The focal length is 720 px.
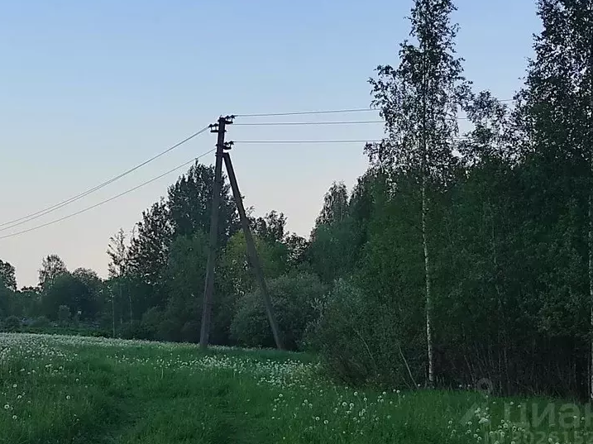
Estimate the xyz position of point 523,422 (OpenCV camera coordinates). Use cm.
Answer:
(361, 320, 1170)

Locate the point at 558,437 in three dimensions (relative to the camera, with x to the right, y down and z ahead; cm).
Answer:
(369, 303, 1034)

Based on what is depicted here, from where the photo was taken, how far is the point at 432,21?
66.0 feet

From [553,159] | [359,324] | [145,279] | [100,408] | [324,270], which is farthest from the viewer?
[145,279]

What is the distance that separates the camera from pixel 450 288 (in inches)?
732

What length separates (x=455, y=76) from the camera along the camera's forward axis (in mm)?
19817

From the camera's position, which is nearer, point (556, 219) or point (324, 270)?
point (556, 219)

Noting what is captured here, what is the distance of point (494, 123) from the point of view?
18.1 metres

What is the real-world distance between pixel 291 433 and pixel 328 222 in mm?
62807

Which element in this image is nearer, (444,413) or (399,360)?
(444,413)

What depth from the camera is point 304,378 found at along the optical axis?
20441 millimetres

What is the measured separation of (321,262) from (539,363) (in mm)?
45180

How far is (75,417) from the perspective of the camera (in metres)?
10.8

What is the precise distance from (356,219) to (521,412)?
40328 mm

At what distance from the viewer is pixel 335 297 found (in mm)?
23869

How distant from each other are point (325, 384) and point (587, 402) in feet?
21.7

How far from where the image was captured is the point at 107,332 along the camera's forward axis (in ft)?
210

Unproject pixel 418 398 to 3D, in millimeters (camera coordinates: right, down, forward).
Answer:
(2599, 3736, 15540)

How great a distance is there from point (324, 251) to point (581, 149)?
47.8 m

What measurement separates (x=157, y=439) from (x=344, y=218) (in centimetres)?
5716

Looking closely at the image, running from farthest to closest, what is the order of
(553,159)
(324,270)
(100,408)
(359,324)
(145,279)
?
(145,279)
(324,270)
(359,324)
(553,159)
(100,408)

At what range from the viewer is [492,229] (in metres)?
17.7

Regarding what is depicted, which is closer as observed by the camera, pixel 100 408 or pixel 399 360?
pixel 100 408
